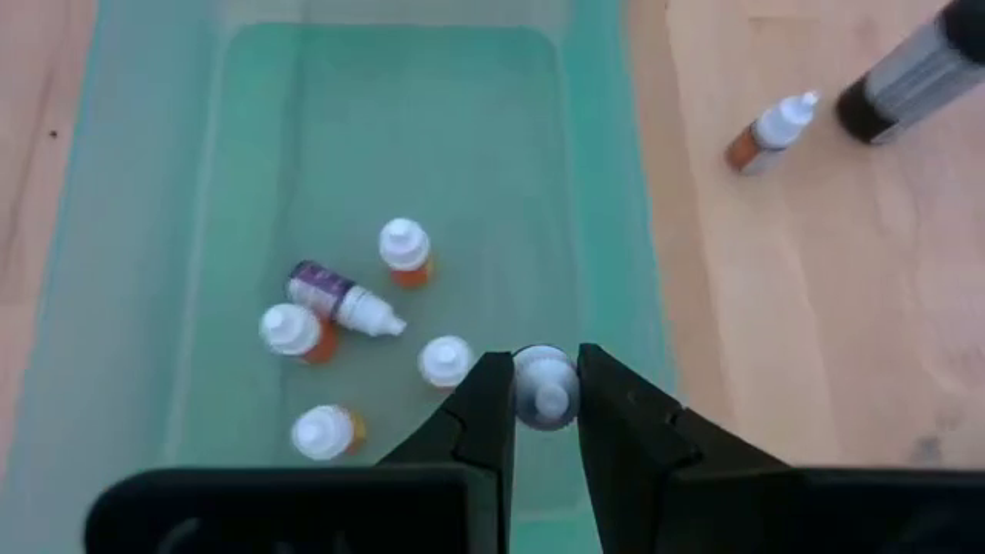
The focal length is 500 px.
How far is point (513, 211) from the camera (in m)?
0.224
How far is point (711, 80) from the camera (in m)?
0.250
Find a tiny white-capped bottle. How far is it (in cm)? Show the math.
Location: (540, 382)
Edges: (544, 345), (547, 429)
Apparent span = √((547 − 544)² + (429 − 345)²) = 84 px
Real span ≈ 1.6 cm
Depth = focal length × real span ÷ apparent span = 500 × 1.6 ÷ 84 = 9.5 cm
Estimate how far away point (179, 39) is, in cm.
22.2
